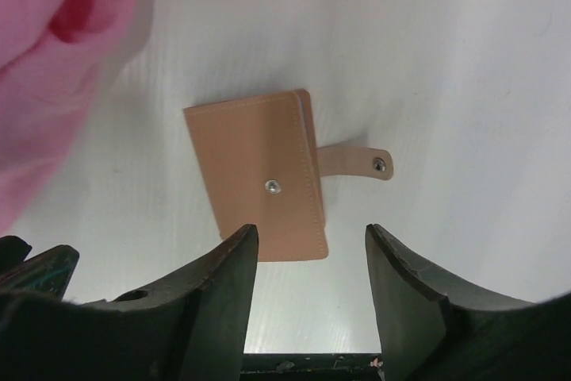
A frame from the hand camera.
Right now, the card holder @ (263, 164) is 2.5 inches from the gripper tips.
